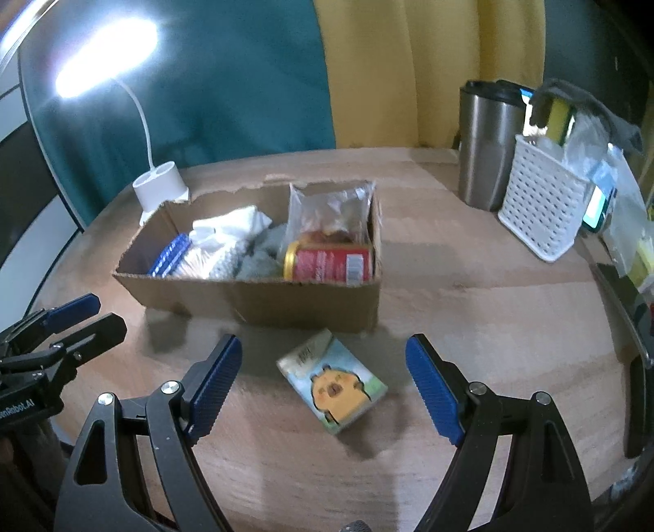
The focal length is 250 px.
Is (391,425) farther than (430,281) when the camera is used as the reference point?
No

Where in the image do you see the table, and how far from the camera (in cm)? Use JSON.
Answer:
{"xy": [470, 303], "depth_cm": 19.7}

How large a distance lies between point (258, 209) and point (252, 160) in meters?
0.28

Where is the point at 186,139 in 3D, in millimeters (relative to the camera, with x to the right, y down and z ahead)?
(-312, -291, 454)

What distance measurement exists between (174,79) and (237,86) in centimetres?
14.6

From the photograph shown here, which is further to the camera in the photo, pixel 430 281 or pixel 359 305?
pixel 430 281

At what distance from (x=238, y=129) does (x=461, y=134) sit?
41.1 cm

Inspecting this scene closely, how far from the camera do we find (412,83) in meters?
0.32

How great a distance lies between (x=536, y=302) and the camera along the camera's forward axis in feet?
0.59

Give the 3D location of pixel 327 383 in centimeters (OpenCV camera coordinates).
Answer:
(0.2, 7.3, 15.0)

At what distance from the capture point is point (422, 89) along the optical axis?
1.102ft

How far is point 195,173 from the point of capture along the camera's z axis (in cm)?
48.4

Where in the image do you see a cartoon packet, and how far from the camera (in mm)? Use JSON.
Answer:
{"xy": [333, 383], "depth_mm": 149}

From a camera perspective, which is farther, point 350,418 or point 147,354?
point 147,354

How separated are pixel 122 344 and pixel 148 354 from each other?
52 mm

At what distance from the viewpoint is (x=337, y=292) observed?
15.2 cm

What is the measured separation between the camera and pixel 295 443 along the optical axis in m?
0.14

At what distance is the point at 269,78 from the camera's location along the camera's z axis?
0.35 meters

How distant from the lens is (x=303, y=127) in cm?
43.4
